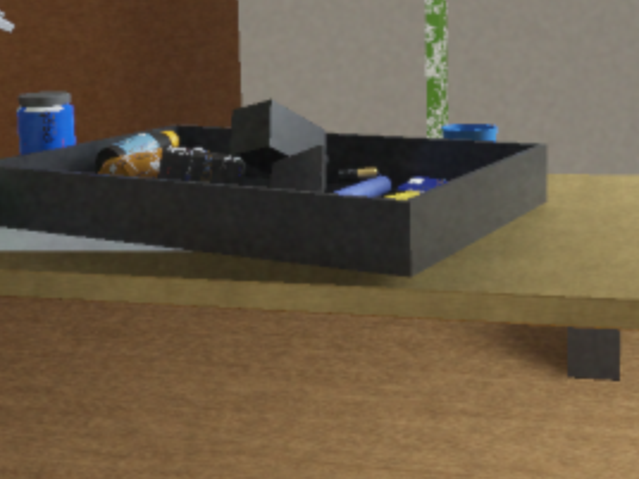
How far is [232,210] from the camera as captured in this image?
3.751ft

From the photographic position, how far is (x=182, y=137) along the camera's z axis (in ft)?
5.428

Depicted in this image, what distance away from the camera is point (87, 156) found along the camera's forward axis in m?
1.494

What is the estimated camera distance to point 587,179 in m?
1.525

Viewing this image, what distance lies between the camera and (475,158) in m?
1.410

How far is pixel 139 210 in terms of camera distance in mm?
1210

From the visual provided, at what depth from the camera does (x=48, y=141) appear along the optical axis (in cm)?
146.1

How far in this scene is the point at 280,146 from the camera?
135.6 centimetres

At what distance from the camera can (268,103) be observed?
4.452 feet
